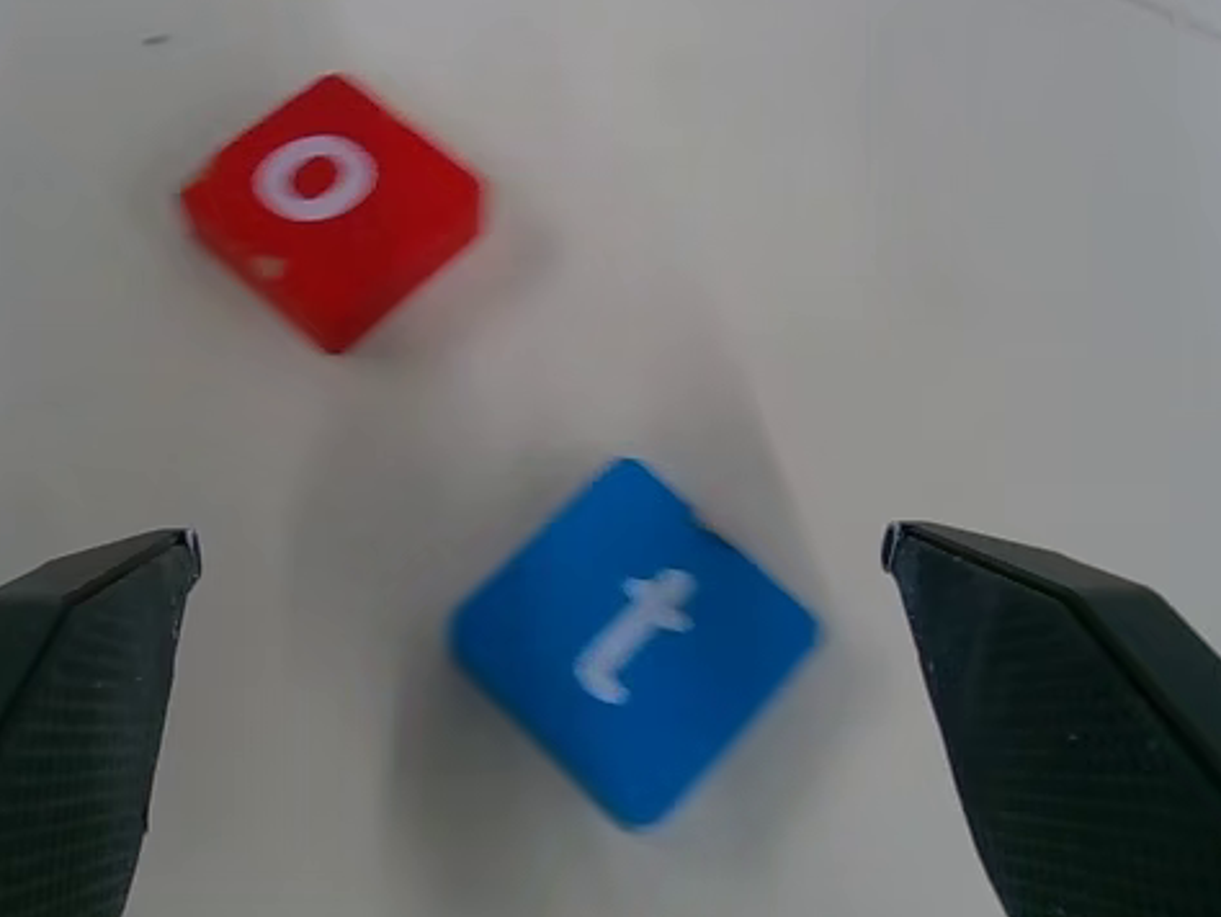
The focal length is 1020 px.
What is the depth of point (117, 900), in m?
0.08
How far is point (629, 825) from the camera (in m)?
0.11
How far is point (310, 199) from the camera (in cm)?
14.3
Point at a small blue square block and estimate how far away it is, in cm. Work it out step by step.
Pixel: (627, 637)
Edge pixels: (533, 541), (733, 737)
Apparent size = sqrt((733 - 533)^2 + (737 - 541)^2) = 280 px
Real size: about 3.2 cm
Distance from the camera = focal length * real size / apparent size = 1020 * 3.2 / 280 = 11.7 cm
